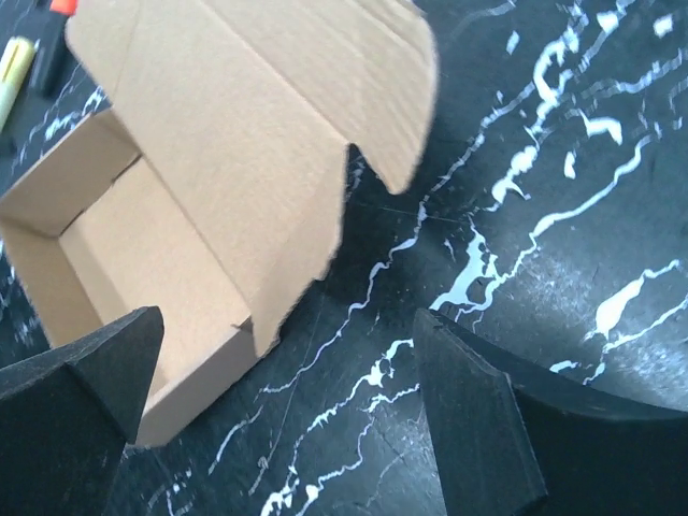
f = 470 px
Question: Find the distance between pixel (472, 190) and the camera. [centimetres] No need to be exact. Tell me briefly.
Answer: 23 cm from the camera.

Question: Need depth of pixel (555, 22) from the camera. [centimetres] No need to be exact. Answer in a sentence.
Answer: It's about 23 cm away.

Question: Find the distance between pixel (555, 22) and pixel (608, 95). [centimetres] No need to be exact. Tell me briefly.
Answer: 5 cm

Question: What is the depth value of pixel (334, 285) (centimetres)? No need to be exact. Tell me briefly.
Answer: Somewhere near 25 cm.

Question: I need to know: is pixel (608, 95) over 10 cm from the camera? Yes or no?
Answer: Yes

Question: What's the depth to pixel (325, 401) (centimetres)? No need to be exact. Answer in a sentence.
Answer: I'd say 24 cm.

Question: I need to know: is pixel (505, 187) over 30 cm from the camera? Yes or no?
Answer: No

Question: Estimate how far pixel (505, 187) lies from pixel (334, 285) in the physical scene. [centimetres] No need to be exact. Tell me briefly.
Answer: About 10 cm, straight-line.

